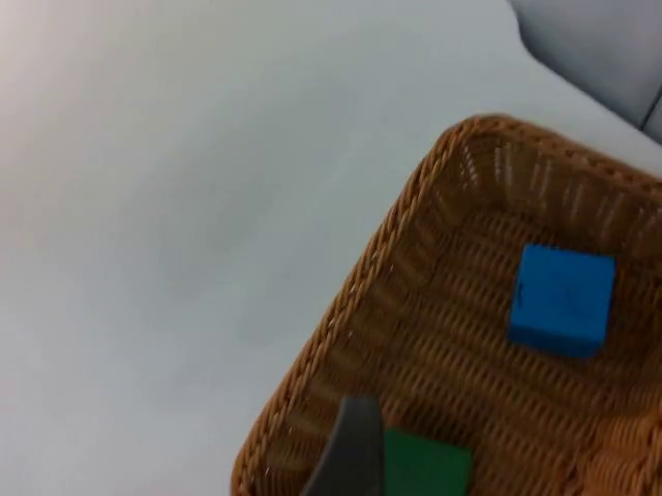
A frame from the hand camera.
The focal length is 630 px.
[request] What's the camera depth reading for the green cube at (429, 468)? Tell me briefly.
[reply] 33.8 cm, roughly.
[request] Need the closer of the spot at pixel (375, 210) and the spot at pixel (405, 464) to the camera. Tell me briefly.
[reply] the spot at pixel (405, 464)
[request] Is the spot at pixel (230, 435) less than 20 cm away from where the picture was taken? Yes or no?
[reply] no
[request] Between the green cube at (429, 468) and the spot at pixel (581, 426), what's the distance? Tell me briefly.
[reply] Just about 10.6 cm.
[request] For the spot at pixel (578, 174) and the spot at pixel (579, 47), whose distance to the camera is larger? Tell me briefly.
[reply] It would be the spot at pixel (579, 47).
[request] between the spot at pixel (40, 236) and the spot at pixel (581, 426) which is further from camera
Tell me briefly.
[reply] That's the spot at pixel (40, 236).
